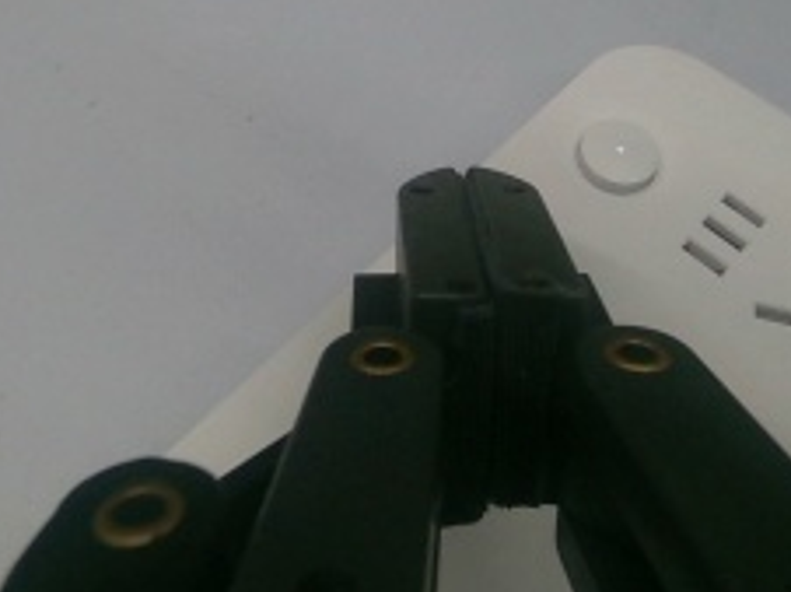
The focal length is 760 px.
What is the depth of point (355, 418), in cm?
6.4
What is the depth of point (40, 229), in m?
0.16
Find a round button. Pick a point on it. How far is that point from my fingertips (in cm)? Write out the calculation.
Where the fingertips would meet: pixel (437, 229), depth ≈ 11.2 cm
Round button: pixel (617, 155), depth ≈ 13.2 cm
Forward = object depth - fingertip depth = 13.2 - 11.2 = 2.0 cm
Right of the fingertips ≈ 3.3 cm
Down from the fingertips ≈ -1.2 cm
Distance = sqrt(forward^2 + right^2 + down^2) = sqrt(2.0^2 + 3.3^2 + (-1.2)^2) = 4.0 cm
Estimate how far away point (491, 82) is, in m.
0.18
